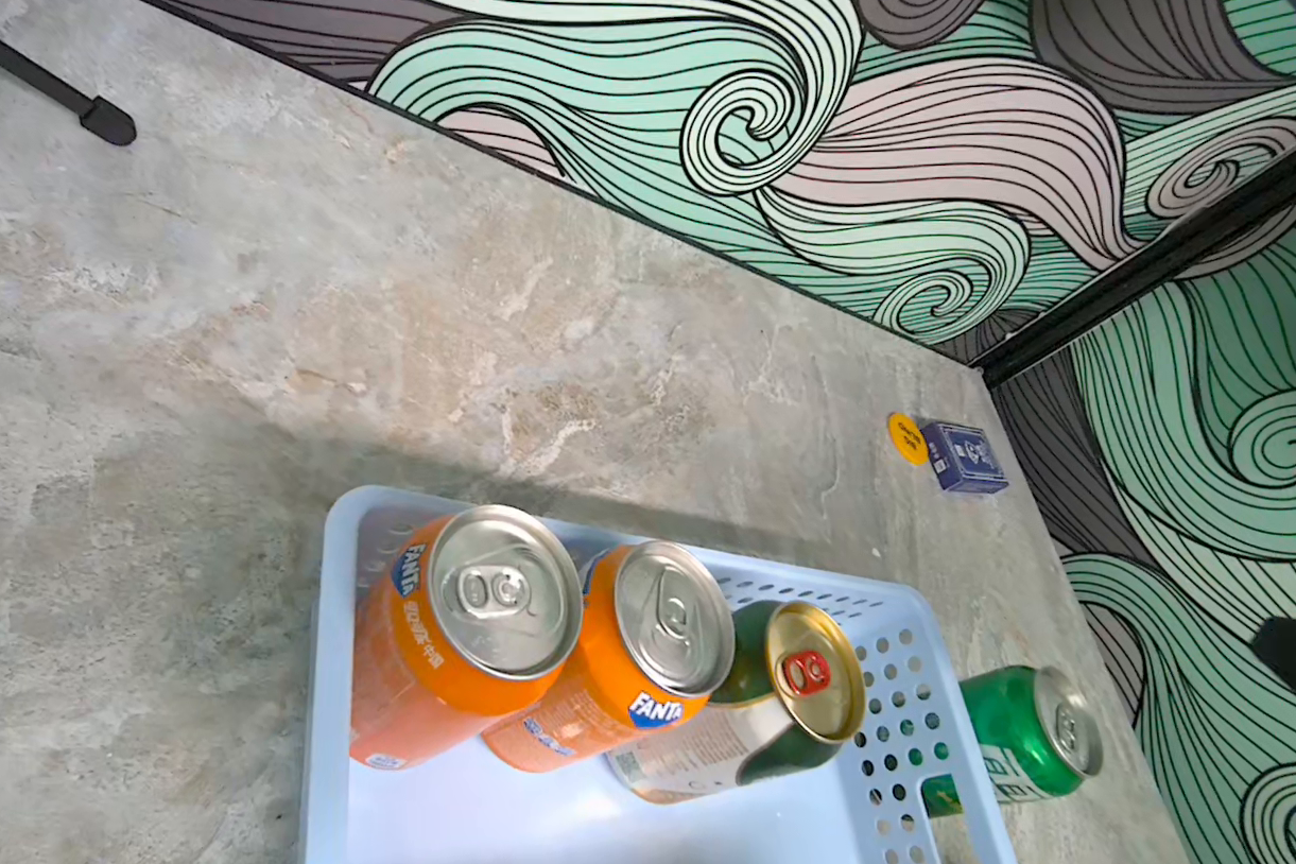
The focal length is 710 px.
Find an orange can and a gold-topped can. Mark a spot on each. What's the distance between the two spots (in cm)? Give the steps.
Orange can: at (642, 672), depth: about 24.0 cm
Gold-topped can: at (784, 712), depth: about 26.8 cm
Difference across the image: about 6.0 cm
Depth difference = 26.8 - 24.0 = 2.8 cm
Total distance = sqrt(difference across the image^2 + depth difference^2) = sqrt(6.0^2 + 2.8^2) = 6.6 cm
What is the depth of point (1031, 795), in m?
0.373
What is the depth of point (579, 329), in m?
0.479
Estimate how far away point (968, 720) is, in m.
0.379
